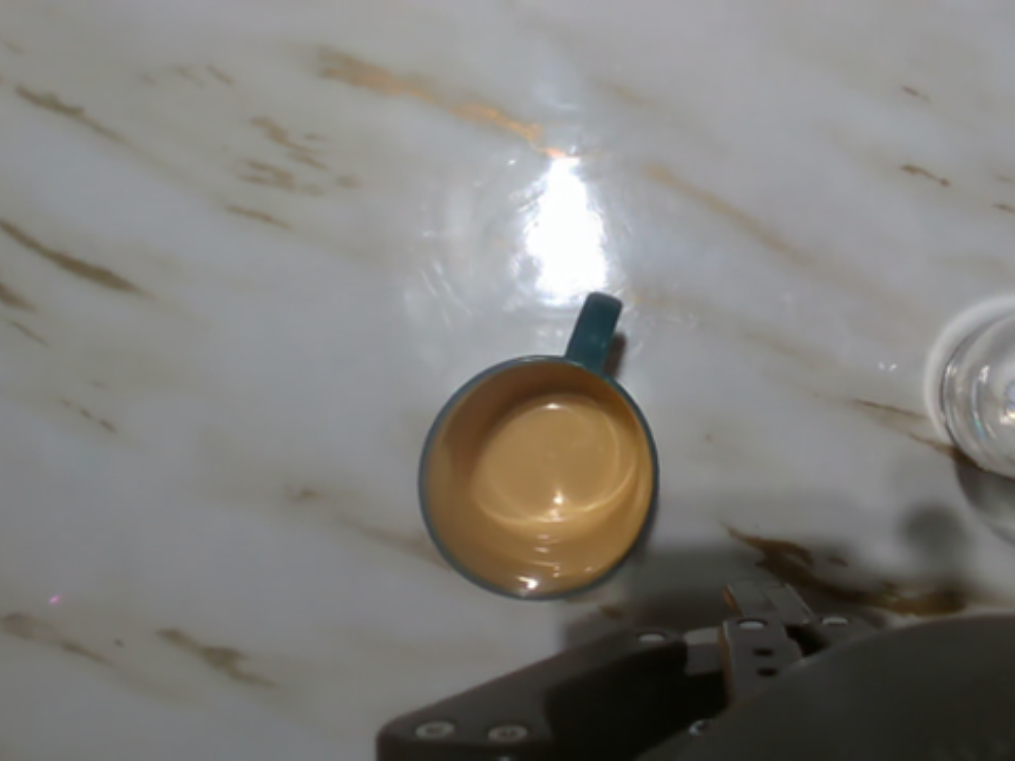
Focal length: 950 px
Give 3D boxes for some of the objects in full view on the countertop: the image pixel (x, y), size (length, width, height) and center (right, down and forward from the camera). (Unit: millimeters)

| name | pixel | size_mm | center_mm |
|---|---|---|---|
| green mug | [538, 478] | [95, 84, 96] | [14, 28, 380] |

